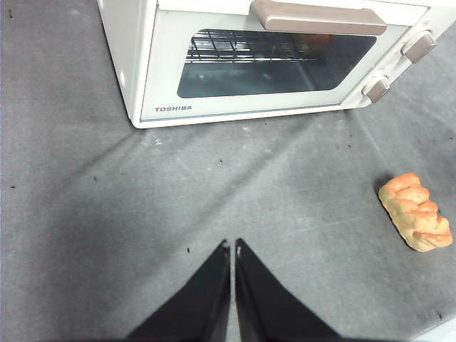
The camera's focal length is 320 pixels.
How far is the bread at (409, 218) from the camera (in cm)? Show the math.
True size ≈ 5.8 cm
Edge pixels: (396, 227), (434, 203)
Size in pixels = √((434 − 396)² + (227 − 203)²) = 45 px
Distance from the camera = focal length × true size / size in pixels = 320 × 5.8 / 45 = 41.2 cm
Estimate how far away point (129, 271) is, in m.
0.306
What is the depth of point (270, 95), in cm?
39.6
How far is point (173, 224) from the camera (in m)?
0.343
